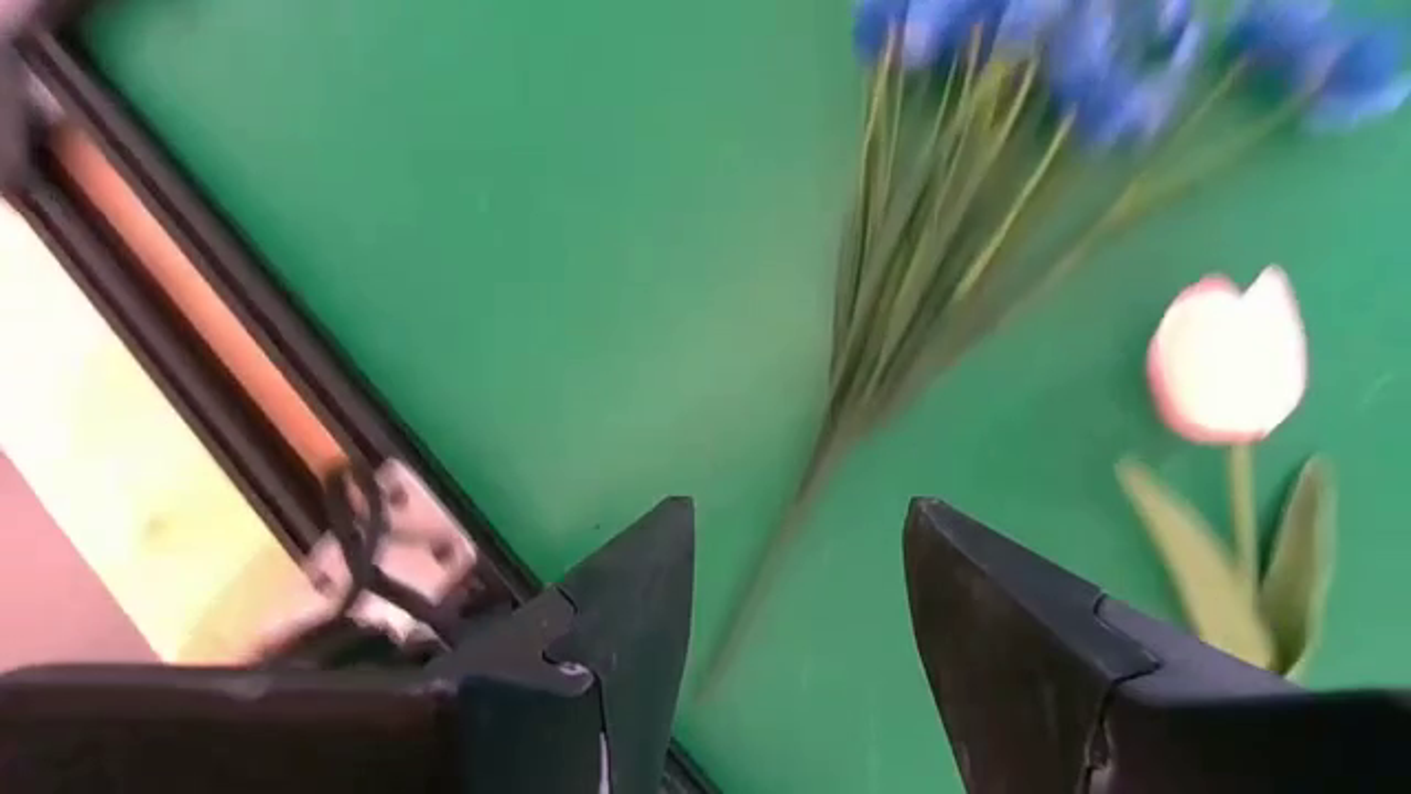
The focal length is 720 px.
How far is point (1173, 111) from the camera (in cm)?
22.7
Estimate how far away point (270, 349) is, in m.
0.288
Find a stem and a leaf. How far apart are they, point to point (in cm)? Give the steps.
Stem: pixel (1242, 451), depth ~ 22.6 cm
Leaf: pixel (1218, 594), depth ~ 22.3 cm
Difference across the image ~ 4.6 cm
Depth difference = 22.6 - 22.3 = 0.3 cm
Distance = sqrt(difference across the image**2 + depth difference**2) = sqrt(4.6**2 + 0.3**2) = 4.6 cm
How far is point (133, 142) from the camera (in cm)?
30.7
